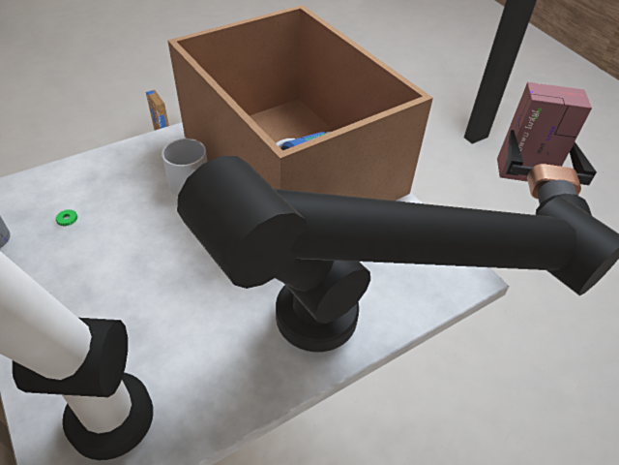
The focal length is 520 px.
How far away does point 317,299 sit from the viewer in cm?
68.5

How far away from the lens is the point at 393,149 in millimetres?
903

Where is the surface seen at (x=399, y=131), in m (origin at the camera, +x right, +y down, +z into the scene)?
(0.152, -0.170, 0.879)

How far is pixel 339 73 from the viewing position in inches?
41.43

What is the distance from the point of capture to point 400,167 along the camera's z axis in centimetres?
95.3

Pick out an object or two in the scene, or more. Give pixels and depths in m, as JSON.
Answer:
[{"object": "gear", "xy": [68, 221], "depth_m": 0.944}]

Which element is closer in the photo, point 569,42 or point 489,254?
point 489,254

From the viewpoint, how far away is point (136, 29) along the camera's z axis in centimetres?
312.7

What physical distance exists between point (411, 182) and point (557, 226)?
347 millimetres

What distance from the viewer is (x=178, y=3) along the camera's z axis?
337.9cm

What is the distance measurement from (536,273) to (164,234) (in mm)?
1520

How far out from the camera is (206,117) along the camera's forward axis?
0.960 m

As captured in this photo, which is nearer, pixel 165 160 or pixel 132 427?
pixel 132 427

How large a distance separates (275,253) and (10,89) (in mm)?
2693

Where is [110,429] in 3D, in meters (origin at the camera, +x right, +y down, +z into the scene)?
(-0.253, 0.250, 0.664)

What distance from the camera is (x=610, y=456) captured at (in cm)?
151.3

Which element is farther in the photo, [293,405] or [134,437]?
[293,405]

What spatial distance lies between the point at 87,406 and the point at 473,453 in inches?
48.71
